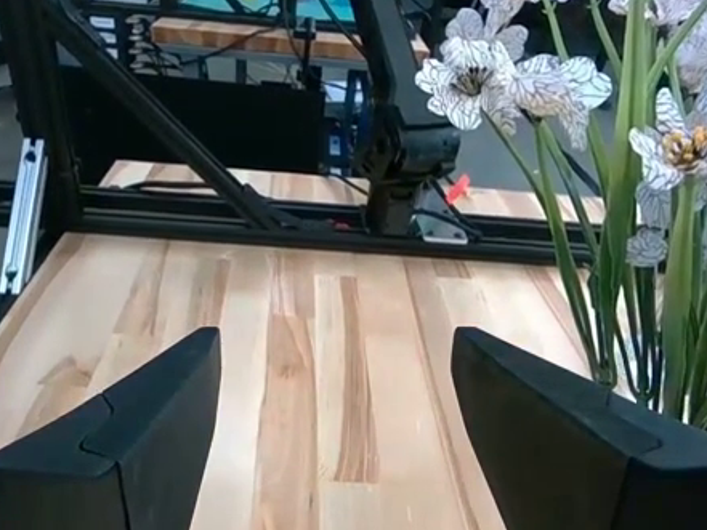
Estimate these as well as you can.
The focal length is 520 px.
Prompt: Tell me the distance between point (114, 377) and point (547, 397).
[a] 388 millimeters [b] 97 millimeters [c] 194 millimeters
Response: [a] 388 millimeters

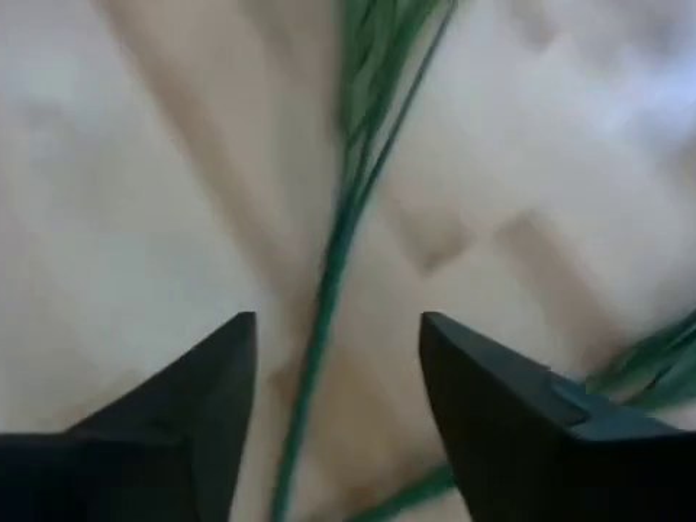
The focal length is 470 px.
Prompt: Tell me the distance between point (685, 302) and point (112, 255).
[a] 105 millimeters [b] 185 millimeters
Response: [b] 185 millimeters

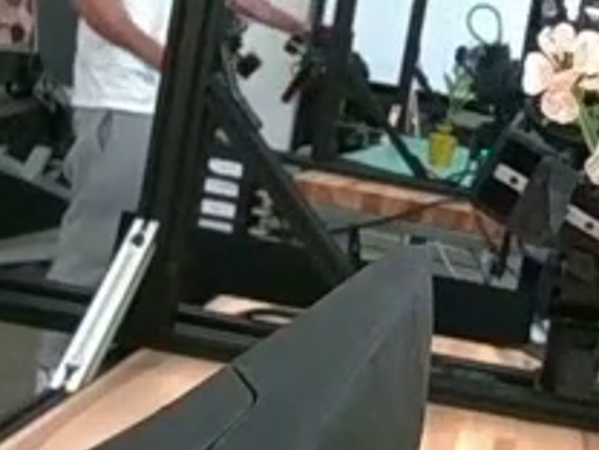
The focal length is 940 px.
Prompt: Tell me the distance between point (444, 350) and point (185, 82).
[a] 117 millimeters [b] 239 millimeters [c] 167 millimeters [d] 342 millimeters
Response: [d] 342 millimeters

